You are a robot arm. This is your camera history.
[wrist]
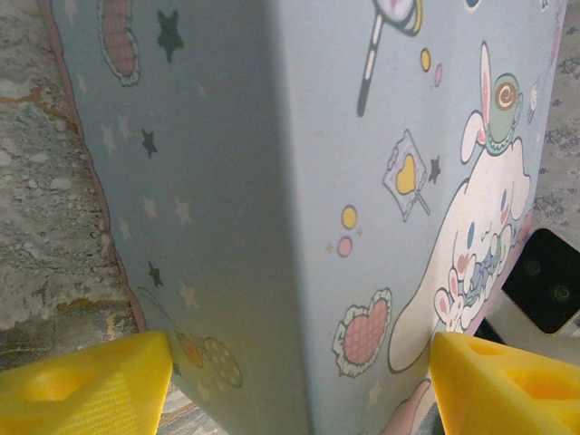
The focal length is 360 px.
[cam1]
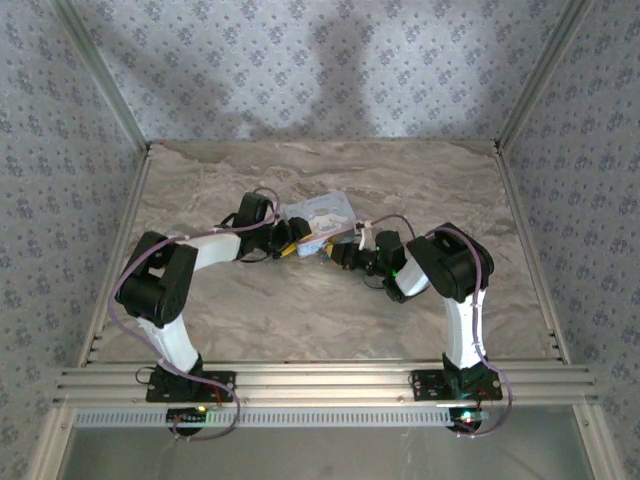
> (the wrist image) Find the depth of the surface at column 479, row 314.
0.121 metres
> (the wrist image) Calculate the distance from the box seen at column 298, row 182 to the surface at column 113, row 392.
0.054 metres
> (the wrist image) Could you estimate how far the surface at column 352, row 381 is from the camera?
0.068 metres
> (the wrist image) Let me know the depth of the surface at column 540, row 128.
0.136 metres
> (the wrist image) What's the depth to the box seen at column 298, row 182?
0.050 metres
